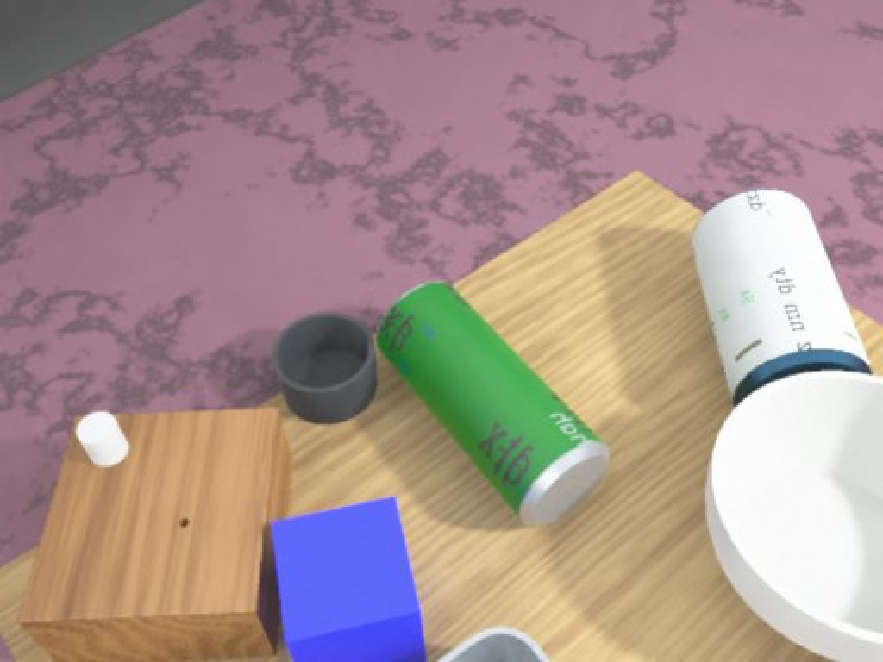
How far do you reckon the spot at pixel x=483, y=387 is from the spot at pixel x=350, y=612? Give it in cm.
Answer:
Approximately 12 cm.
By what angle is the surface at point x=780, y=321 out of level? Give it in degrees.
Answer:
Approximately 23 degrees.
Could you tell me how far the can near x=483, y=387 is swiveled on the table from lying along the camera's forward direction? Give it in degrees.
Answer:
Approximately 32 degrees.
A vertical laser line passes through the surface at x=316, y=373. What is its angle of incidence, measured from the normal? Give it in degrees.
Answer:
Approximately 0 degrees.
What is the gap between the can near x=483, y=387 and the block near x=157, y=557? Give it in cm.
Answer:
Approximately 7 cm.
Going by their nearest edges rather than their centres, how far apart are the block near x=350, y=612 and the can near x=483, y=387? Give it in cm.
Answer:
Approximately 5 cm.
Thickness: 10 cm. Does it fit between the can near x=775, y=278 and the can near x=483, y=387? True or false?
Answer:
False.
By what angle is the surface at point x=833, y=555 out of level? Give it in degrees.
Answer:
Approximately 0 degrees.
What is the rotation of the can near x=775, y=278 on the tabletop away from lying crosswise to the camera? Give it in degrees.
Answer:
Approximately 90 degrees.
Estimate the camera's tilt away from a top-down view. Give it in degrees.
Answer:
Approximately 41 degrees.
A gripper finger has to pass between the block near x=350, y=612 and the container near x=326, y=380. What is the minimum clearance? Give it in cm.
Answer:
Approximately 8 cm.
